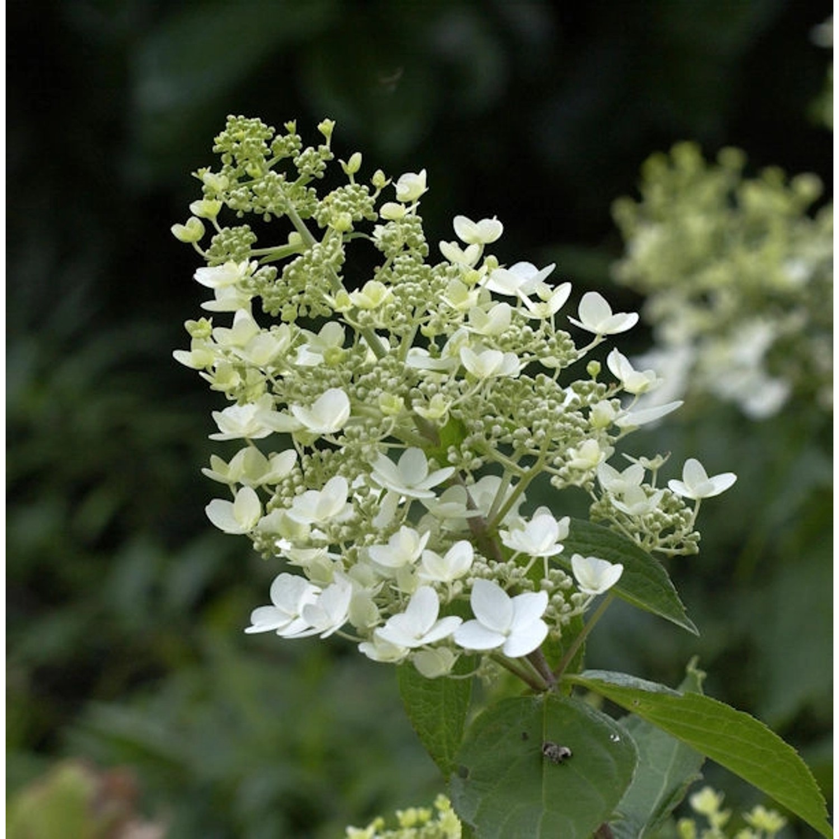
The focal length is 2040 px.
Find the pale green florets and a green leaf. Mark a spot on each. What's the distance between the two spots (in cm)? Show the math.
Pale green florets: pixel (404, 409), depth ≈ 59.9 cm
Green leaf: pixel (636, 570), depth ≈ 60.6 cm
Gap in the image plane ≈ 8.4 cm
Depth gap = 60.6 - 59.9 = 0.7 cm
Distance = sqrt(gap in the image plane^2 + depth gap^2) = sqrt(8.4^2 + 0.7^2) = 8.4 cm
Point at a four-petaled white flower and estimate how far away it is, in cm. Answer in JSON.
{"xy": [503, 621], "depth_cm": 56.8}
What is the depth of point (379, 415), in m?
0.60
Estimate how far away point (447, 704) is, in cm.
62.6
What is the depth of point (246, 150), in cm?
62.3
